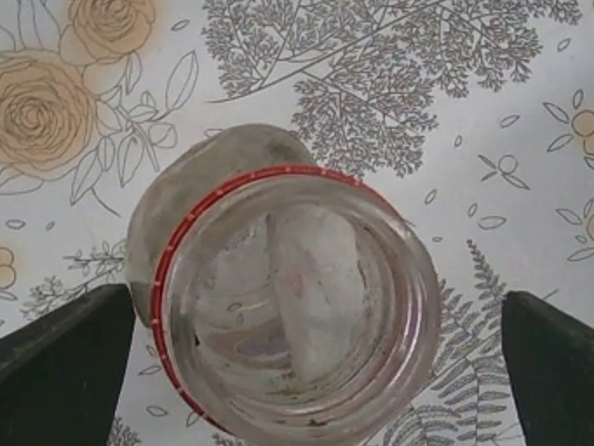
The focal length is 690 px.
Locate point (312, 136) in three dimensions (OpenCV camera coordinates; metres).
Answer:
(0.006, -0.029, 0.231)

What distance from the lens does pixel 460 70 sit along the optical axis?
0.763 feet

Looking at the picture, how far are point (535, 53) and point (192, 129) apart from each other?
0.12 m

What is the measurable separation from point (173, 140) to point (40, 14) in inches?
2.29

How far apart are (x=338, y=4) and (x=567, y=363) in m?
0.15

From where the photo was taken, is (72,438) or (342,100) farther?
(342,100)

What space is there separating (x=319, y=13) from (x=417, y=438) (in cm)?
15.0

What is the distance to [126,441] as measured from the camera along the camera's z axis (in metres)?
0.23

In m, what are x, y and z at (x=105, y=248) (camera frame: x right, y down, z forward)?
(-0.063, 0.008, 0.228)

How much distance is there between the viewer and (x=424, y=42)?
23.1cm

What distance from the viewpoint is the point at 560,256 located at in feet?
0.78

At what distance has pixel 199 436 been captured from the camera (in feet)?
0.77

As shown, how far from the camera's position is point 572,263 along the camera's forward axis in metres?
0.24

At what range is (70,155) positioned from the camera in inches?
8.90

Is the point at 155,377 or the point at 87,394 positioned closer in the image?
the point at 87,394

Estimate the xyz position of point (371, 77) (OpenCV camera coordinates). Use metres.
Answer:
(0.026, -0.049, 0.231)

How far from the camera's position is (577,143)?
9.31 inches

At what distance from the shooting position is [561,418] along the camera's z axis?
11.5cm

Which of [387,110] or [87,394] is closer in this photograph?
[87,394]

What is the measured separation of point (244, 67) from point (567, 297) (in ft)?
0.45

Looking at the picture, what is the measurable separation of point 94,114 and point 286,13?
7.1cm
